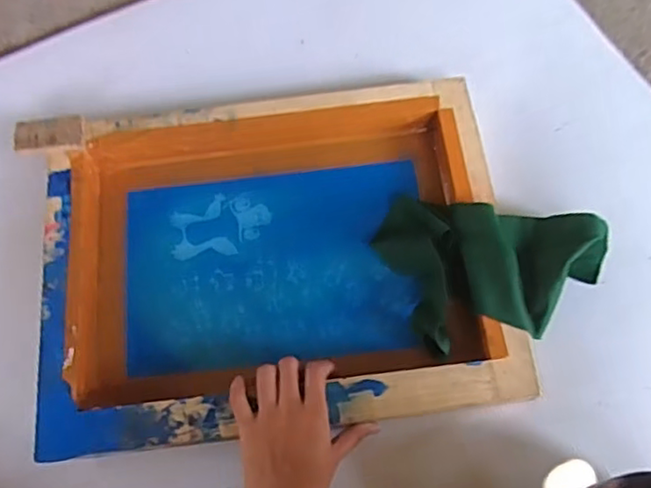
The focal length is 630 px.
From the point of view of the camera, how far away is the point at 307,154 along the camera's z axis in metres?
0.64

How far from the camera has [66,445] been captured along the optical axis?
0.51 metres

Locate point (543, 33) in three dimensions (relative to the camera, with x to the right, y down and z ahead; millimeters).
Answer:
(229, -220, 665)

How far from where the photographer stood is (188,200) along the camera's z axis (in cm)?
62.9

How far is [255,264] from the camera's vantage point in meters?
0.60

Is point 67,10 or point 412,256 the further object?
point 67,10

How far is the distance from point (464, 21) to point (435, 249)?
276 mm

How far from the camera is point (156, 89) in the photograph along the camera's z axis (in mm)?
695

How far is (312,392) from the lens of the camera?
1.675ft

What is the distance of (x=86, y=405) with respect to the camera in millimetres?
522

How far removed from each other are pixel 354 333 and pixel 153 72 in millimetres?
367

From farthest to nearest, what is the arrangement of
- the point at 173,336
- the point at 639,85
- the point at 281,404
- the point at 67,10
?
1. the point at 67,10
2. the point at 639,85
3. the point at 173,336
4. the point at 281,404

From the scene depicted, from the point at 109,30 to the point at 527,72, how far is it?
45.8 centimetres

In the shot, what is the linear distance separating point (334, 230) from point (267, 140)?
0.11 m

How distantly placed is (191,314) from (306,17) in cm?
35.7

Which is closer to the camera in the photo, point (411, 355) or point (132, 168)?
point (411, 355)

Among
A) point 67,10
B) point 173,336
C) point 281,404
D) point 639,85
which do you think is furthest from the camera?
point 67,10

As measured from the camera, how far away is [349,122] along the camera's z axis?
638mm

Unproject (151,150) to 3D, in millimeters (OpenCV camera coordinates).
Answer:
(-171, -92, 623)

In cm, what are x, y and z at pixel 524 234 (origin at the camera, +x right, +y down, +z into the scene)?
(17.8, -0.8, 56.9)

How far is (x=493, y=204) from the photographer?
22.98 inches

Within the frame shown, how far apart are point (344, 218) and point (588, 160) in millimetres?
249
